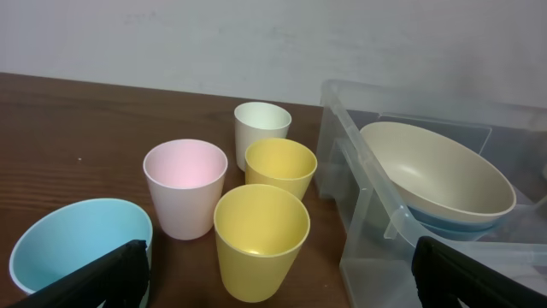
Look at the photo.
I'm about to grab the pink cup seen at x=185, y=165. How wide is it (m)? It measures about 0.062 meters.
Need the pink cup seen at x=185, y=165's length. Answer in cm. Probably 10.0 centimeters.
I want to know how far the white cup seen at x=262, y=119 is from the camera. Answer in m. I'd estimate 0.390 meters.
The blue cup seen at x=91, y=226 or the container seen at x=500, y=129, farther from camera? I'd go with the container.
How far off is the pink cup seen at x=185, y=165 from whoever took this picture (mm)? About 295 millimeters.
